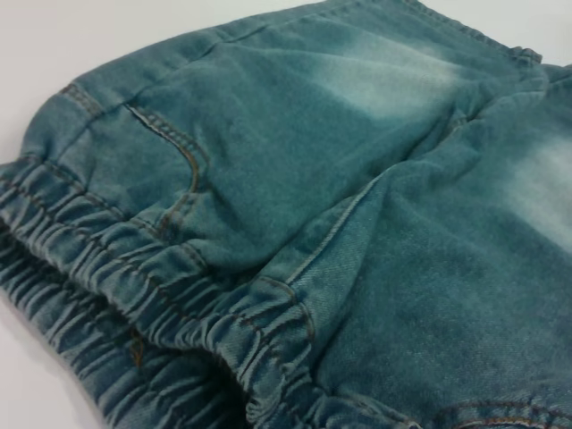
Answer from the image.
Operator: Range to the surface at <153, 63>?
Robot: 35.6 cm
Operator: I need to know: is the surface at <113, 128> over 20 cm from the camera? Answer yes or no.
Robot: yes
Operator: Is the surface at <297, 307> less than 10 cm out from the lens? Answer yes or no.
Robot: no
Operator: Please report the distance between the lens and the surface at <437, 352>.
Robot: 25.6 cm
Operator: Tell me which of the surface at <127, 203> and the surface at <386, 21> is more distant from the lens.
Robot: the surface at <386, 21>
